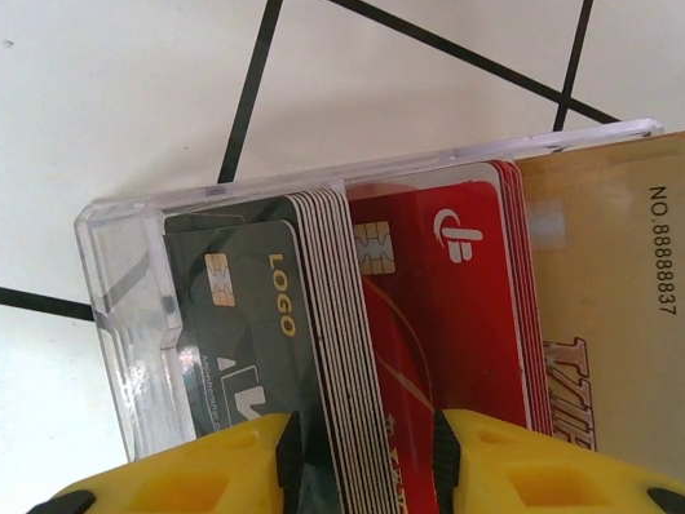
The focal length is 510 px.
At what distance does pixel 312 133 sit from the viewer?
0.143m

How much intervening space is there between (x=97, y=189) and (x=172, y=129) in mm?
24

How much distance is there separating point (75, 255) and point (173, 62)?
5.4cm

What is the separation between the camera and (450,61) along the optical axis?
15.5cm

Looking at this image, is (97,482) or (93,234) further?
(93,234)

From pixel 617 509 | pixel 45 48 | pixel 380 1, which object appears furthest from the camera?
pixel 380 1

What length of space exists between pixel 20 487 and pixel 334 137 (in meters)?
0.119

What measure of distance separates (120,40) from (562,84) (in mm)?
136

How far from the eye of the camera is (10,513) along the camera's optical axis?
0.411 feet

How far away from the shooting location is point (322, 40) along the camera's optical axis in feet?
0.466

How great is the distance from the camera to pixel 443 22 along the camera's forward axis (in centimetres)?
15.3

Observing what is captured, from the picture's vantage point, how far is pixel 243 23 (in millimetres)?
135

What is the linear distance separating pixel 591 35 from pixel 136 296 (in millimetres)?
168

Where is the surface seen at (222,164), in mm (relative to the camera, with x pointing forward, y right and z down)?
(136, -32, -24)

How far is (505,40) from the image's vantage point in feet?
0.527

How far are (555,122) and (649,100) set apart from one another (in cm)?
4.4

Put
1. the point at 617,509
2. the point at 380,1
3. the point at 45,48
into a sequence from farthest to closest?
the point at 380,1 > the point at 45,48 > the point at 617,509

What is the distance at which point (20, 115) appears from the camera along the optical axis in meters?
0.120

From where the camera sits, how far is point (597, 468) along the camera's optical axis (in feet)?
0.222

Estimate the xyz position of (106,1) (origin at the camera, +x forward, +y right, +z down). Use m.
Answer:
(0.124, -0.058, -0.062)

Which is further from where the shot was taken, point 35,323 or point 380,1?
point 380,1

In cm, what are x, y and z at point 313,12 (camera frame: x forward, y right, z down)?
(14.1, -0.8, -6.8)
